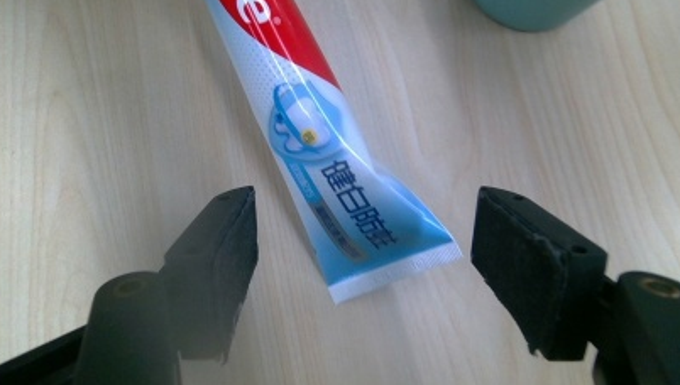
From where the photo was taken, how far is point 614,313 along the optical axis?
6.6cm

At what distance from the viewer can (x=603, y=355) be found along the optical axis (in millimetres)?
68

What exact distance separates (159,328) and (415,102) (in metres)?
0.15

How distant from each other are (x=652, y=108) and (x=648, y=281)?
0.18 m

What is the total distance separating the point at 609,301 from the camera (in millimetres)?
69

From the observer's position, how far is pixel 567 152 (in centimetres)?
18.5

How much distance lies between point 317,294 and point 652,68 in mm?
213

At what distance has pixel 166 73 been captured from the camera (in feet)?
0.56

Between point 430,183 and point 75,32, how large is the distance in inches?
7.15

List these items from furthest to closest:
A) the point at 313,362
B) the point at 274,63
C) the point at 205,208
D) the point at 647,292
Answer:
the point at 313,362, the point at 274,63, the point at 205,208, the point at 647,292

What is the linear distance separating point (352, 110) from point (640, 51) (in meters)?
0.16

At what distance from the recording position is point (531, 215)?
0.279ft

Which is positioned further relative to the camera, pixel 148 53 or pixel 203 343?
pixel 148 53

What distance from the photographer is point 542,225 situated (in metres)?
0.08

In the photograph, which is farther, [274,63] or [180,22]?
[180,22]

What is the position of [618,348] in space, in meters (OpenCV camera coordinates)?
(0.049, 0.027, 0.065)

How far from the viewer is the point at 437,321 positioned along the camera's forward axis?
164 mm

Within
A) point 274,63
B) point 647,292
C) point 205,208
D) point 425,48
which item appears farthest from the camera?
point 425,48

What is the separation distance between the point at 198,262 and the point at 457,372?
13.9 centimetres

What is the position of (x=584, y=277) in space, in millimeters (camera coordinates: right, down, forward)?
(46, 16, 69)

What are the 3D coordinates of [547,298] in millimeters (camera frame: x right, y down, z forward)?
(41, 21, 74)

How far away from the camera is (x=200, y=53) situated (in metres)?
0.17

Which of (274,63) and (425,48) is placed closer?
(274,63)
